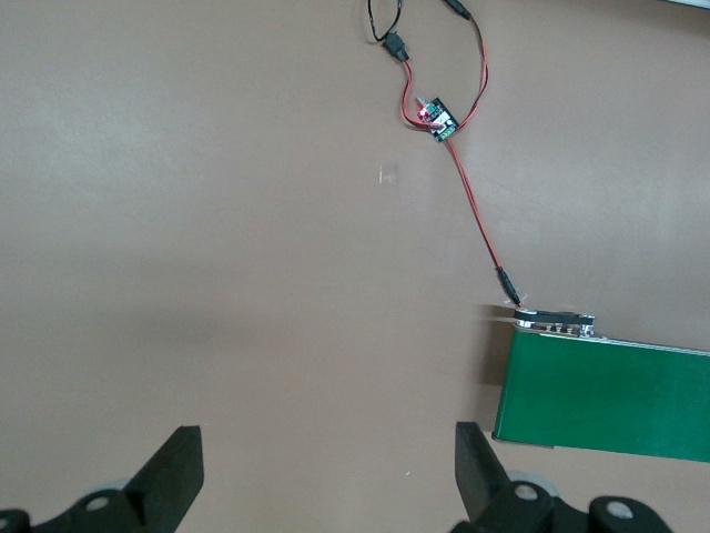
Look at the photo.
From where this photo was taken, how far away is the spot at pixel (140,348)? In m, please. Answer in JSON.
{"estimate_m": 0.597}

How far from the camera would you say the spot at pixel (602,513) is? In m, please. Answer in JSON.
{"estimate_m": 0.096}

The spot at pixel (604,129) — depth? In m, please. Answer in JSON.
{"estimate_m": 0.589}

